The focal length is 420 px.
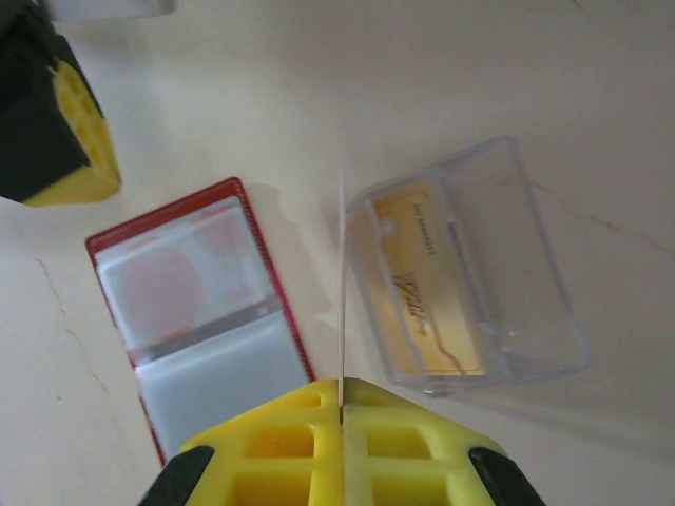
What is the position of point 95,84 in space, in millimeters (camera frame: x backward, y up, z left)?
(-258, 106, 151)

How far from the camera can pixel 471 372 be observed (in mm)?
186

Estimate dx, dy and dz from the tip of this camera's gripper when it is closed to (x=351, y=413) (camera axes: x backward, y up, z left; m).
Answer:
(0.020, 0.005, -0.002)

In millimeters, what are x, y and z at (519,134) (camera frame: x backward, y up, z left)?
(-233, 67, -104)

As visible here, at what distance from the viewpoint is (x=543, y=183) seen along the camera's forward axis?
231 mm

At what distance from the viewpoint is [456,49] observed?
0.238 meters

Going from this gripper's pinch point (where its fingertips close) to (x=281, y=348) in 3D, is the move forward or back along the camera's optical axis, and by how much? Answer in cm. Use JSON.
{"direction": "forward", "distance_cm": 14.1}

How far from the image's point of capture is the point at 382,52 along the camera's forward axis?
0.242m

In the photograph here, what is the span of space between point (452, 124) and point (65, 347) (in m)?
0.270

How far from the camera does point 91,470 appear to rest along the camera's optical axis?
249 millimetres

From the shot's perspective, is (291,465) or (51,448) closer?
(291,465)

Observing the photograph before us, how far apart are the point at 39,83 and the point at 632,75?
0.288m

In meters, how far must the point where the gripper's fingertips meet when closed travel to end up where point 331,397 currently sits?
0.015

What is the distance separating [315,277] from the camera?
9.50 inches

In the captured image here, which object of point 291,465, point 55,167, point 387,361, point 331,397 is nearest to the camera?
point 291,465

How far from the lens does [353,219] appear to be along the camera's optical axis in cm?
24.1

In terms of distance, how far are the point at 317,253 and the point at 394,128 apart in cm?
8.5

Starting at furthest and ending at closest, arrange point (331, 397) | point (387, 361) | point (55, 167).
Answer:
point (387, 361) → point (55, 167) → point (331, 397)

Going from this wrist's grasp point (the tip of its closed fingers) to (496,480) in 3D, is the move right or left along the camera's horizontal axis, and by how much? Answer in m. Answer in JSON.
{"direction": "right", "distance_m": 0.020}

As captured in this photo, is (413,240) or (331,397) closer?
(331,397)

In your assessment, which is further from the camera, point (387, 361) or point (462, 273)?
point (387, 361)

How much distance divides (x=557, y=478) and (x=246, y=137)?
0.858 ft

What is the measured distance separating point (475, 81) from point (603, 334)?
159 mm

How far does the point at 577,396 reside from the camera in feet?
0.740

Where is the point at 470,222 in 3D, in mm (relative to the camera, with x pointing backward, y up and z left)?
(-234, 17, -77)

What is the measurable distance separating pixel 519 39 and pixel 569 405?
0.208 metres

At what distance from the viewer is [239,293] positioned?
23.7 centimetres
